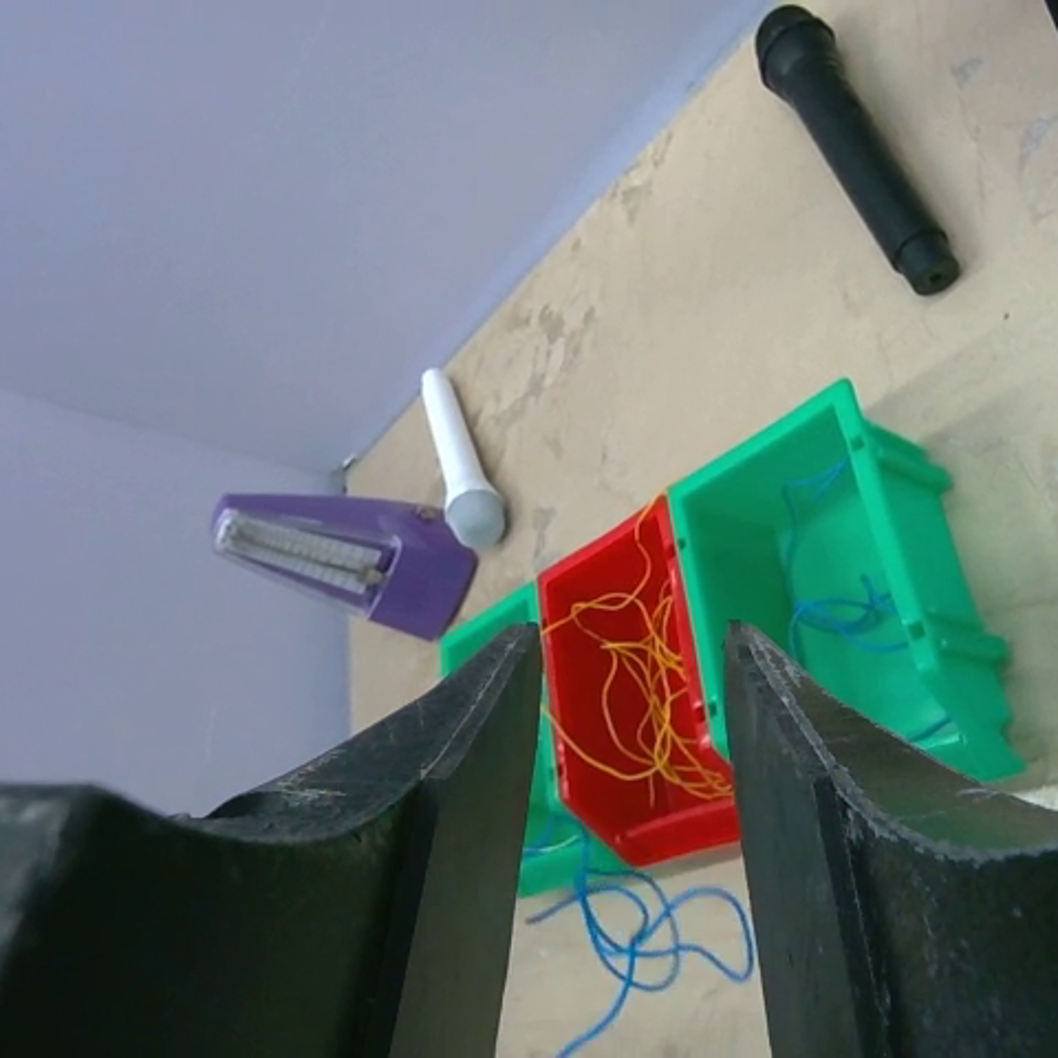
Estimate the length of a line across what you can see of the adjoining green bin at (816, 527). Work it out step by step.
Physical size ≈ 12.9 cm
Edges: (693, 620), (962, 572)
Size in pixels = √((962 - 693)² + (620 - 572)²) = 273 px
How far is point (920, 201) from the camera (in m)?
0.45
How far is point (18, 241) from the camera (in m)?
0.73
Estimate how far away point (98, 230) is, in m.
0.73
